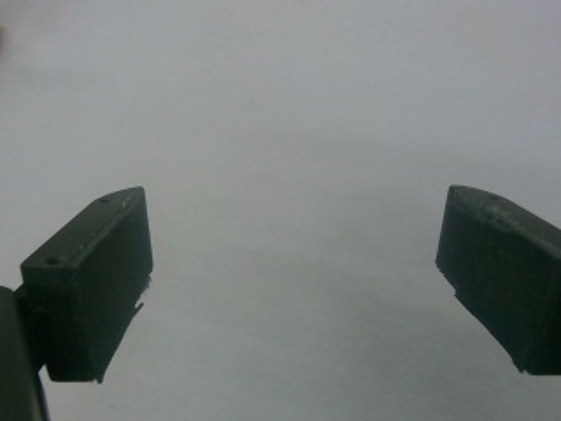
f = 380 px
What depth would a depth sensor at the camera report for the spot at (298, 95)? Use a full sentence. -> From the lens, the spot at (298, 95) is about 19.3 centimeters away.
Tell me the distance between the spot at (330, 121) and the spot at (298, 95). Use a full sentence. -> The distance of the spot at (330, 121) from the spot at (298, 95) is about 2.5 centimeters.
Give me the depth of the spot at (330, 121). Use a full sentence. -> From where the picture was taken, the spot at (330, 121) is about 18.1 centimeters away.
